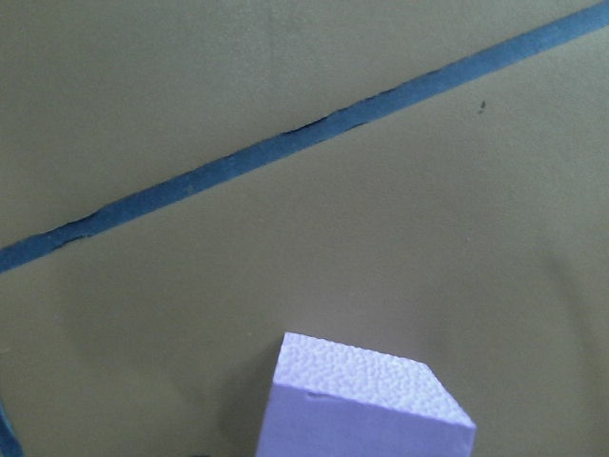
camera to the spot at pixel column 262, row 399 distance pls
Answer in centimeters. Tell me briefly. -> 18.8cm, roughly.
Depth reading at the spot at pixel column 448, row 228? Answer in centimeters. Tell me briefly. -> About 18.7cm from the camera.
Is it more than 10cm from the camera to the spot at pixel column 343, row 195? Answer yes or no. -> Yes
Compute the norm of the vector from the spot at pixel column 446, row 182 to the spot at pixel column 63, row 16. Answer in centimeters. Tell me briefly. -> About 18.2cm, straight-line.
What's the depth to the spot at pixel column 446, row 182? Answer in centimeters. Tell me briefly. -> Maybe 18.7cm.
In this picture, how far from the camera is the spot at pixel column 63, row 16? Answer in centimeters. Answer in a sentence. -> The spot at pixel column 63, row 16 sits about 19.2cm away.
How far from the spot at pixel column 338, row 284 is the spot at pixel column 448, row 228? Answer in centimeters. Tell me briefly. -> 5.3cm or so.
